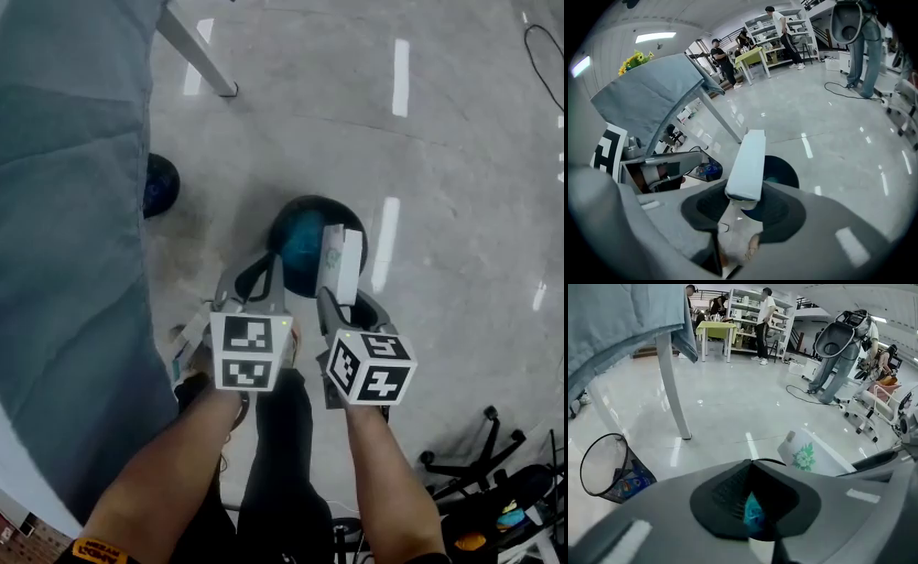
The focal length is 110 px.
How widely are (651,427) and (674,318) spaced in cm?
69.6

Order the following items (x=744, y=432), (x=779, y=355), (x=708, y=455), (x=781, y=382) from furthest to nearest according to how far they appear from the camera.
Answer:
1. (x=779, y=355)
2. (x=781, y=382)
3. (x=744, y=432)
4. (x=708, y=455)

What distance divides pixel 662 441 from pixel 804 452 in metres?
0.722

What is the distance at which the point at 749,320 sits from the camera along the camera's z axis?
2.124 m

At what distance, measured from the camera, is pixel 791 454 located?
0.561ft

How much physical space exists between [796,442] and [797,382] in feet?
6.092

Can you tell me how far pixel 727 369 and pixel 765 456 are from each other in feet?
4.992

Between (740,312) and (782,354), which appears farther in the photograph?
(782,354)

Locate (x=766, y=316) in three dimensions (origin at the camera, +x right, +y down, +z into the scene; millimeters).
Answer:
(480, -2226, 1531)

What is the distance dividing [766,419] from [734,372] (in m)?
1.092

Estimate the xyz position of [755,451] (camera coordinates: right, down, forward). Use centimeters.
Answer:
(6.7, 16.1, 62.4)

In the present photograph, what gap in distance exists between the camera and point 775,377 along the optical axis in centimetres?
163.8

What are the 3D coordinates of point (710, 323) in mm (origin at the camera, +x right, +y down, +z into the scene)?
(-601, -1696, 1322)

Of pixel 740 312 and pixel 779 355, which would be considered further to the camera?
pixel 779 355

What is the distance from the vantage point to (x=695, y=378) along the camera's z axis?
1.234 m

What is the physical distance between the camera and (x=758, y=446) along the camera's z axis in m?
0.649

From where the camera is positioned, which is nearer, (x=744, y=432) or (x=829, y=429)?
(x=744, y=432)

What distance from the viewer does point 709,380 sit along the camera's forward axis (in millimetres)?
1212

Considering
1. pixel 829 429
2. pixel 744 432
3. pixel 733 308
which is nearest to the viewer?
pixel 744 432

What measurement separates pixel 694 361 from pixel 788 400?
1029 mm

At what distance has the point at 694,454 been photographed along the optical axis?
56.1 cm

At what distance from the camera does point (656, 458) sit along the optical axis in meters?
0.497

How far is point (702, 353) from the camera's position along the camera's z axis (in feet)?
5.647
